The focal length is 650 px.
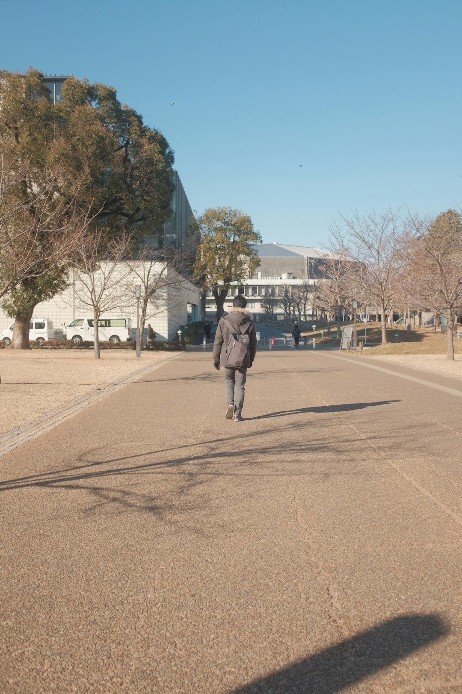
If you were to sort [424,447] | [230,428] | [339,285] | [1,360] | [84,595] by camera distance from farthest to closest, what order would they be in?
[339,285] → [1,360] → [230,428] → [424,447] → [84,595]

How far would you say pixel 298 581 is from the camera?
3.44 m

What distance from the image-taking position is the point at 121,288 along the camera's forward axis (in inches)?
1529

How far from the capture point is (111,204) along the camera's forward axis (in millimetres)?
31156

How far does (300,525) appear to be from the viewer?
442cm

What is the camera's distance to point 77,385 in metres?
15.2

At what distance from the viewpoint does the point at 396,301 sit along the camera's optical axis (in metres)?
48.4

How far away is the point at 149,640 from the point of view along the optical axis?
9.29 ft

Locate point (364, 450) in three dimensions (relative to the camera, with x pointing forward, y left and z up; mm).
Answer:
(7023, -1441, -1117)

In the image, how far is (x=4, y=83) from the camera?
1132 inches

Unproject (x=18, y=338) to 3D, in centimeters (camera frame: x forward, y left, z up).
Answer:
(3225, 1057, 41)

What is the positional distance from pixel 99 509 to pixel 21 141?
1033 inches

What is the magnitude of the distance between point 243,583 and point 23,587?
116 centimetres

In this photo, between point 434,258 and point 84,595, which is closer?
point 84,595

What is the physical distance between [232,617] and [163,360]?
23.1m

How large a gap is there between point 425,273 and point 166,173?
43.9 feet

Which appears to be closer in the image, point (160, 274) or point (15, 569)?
point (15, 569)

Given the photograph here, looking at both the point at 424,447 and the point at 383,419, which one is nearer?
the point at 424,447

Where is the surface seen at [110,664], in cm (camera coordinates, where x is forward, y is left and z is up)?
(265, 49, -129)

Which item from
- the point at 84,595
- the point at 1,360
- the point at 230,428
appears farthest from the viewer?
the point at 1,360

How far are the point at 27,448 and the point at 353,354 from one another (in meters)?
24.8

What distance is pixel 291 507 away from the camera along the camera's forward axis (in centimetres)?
488

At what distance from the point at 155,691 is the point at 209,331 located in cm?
4513
